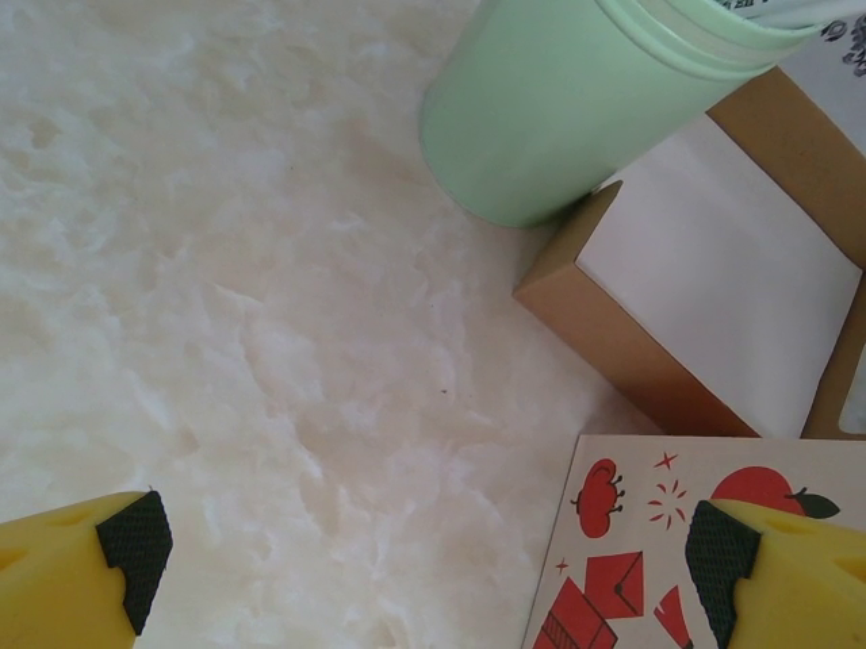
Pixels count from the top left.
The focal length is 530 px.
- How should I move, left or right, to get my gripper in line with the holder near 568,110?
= right
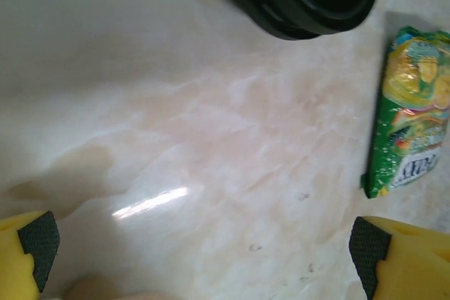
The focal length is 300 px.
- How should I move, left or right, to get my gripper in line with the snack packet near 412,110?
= right
